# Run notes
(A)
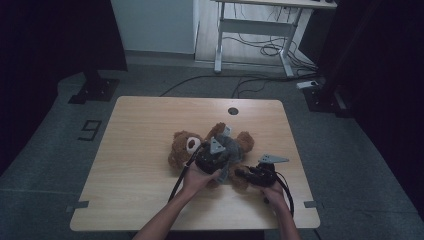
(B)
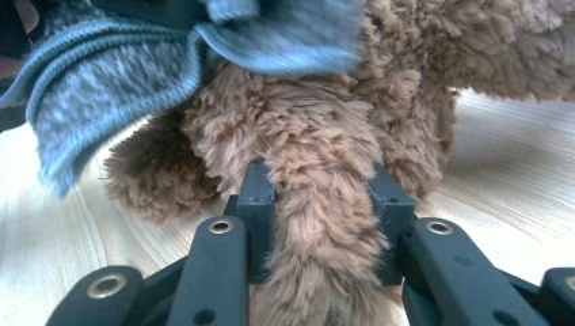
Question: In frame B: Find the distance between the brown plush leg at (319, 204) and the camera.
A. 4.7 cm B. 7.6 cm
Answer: B

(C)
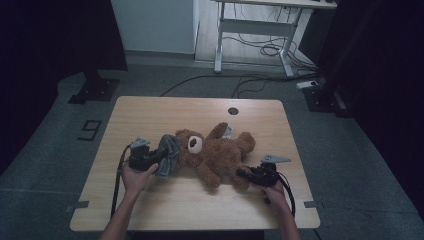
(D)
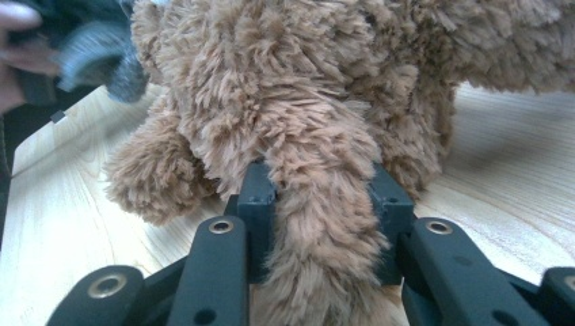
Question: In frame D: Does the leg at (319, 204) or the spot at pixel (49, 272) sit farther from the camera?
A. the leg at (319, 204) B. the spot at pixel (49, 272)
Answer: B

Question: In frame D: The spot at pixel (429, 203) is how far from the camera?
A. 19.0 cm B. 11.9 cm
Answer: B

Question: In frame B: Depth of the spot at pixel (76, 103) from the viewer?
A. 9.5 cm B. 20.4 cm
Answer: A

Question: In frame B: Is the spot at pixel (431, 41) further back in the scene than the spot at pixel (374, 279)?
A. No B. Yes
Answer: B

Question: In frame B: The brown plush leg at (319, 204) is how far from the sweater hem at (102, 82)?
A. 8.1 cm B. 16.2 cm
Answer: A

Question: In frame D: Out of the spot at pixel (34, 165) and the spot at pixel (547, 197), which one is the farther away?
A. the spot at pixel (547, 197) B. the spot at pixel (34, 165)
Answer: B

